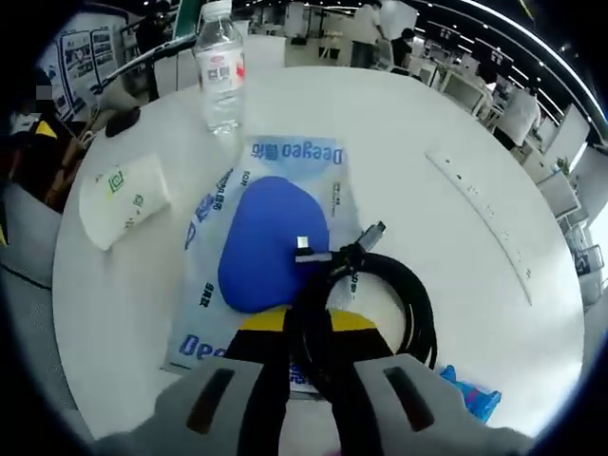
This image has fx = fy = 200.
estimated 3D distance, the spot at (336, 232) to the blue-printed plastic packet at (203, 296): 10.3 cm
estimated 3D distance, the spot at (235, 158) to the spot at (292, 247): 12.9 cm
estimated 3D distance, the spot at (206, 140) to the spot at (153, 121): 18.3 cm
estimated 3D distance, the spot at (194, 138) to the spot at (431, 144): 36.4 cm
camera-to-spot at (153, 121) distance: 25.5 cm
